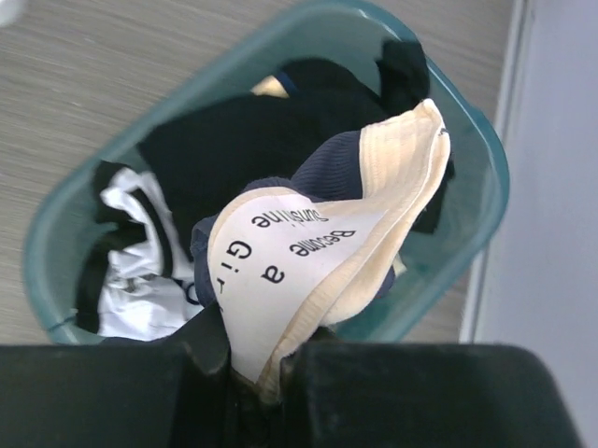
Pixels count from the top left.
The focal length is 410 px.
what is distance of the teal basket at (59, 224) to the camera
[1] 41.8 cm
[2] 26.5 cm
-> 2
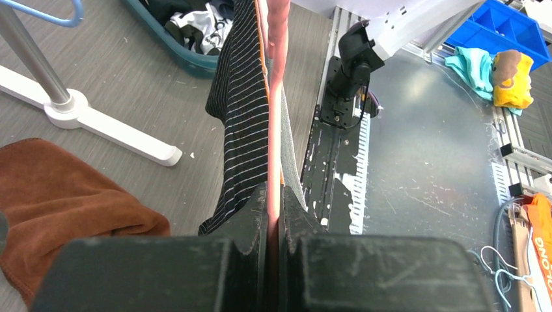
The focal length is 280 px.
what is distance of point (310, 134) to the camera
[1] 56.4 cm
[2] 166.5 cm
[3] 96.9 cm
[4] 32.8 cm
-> 1
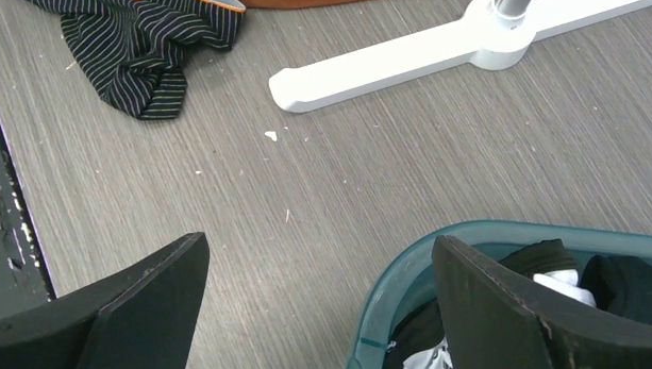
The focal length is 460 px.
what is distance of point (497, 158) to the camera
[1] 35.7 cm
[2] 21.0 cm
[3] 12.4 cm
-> 1
